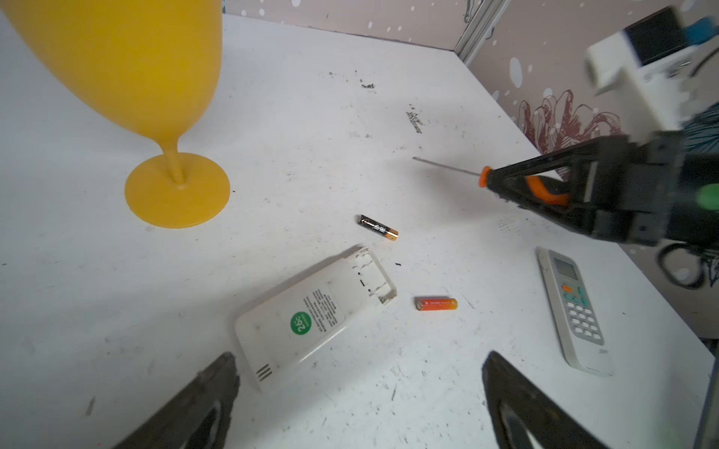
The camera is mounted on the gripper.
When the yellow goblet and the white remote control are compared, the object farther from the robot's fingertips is the white remote control.
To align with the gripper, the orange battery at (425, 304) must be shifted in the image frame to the left.
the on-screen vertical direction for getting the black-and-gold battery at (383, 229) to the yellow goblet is up
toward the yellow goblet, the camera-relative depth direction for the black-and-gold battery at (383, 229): closer
